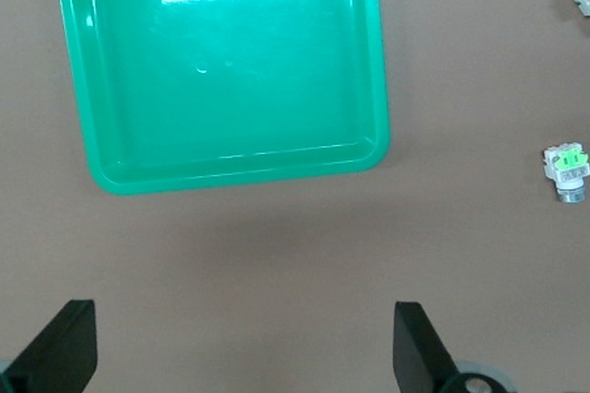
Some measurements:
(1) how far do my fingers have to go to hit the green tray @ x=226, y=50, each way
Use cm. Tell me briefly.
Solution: It's 4.8 centimeters left, 10.6 centimeters up and 41.0 centimeters forward.
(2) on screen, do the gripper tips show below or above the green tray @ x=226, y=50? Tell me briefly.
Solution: In the photo, the gripper tips are below the green tray @ x=226, y=50.
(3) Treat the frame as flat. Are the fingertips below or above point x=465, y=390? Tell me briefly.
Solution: The fingertips appear above point x=465, y=390 in the frame.
